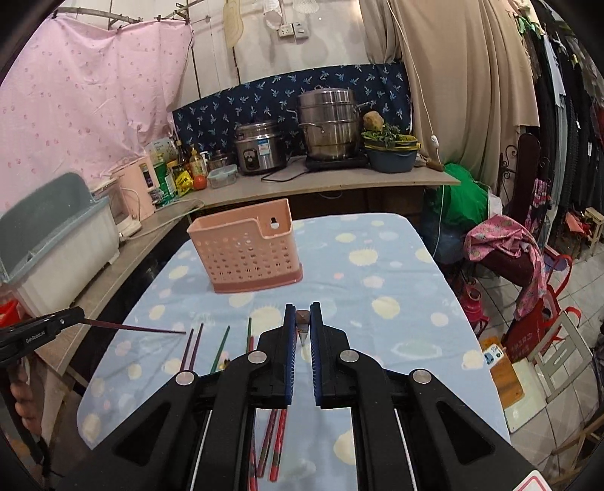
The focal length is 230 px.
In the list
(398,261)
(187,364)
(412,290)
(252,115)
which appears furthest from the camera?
(252,115)

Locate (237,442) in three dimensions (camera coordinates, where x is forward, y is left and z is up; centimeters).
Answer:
(3.7, 1.4, -4.1)

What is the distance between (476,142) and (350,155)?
816 mm

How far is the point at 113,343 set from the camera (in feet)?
1.16

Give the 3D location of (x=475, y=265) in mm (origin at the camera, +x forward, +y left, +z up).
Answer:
(1260, -1155, -77)

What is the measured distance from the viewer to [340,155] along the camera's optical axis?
3.159 ft

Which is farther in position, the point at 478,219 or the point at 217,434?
the point at 478,219

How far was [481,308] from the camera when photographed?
747 millimetres

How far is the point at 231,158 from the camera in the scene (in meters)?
1.22

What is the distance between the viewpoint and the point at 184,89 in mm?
1118

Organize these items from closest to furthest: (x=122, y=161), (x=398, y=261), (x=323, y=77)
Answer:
(x=398, y=261) → (x=122, y=161) → (x=323, y=77)

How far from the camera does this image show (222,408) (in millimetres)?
46

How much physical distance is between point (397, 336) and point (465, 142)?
1335mm

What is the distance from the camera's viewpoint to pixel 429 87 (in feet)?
2.81

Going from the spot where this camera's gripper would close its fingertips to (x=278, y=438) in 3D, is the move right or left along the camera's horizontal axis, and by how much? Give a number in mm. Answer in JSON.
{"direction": "left", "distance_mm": 30}

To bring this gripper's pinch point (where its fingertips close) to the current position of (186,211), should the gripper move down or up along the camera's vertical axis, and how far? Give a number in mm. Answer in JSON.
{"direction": "up", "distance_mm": 191}

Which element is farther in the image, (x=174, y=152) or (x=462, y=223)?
(x=174, y=152)

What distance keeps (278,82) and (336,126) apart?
21.16 inches

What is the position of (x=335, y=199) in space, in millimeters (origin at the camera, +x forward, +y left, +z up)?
(942, -129, 222)

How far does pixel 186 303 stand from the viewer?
17.27 inches

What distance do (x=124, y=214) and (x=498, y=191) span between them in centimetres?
190.1

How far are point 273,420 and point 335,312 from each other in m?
0.19

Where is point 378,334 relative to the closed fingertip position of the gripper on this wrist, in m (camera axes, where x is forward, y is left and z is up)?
(0.185, -0.107, -0.080)

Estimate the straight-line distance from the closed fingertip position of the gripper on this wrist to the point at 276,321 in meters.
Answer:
0.25

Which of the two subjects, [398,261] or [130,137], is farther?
[130,137]

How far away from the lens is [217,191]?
98.9 centimetres

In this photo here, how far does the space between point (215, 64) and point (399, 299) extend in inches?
63.77
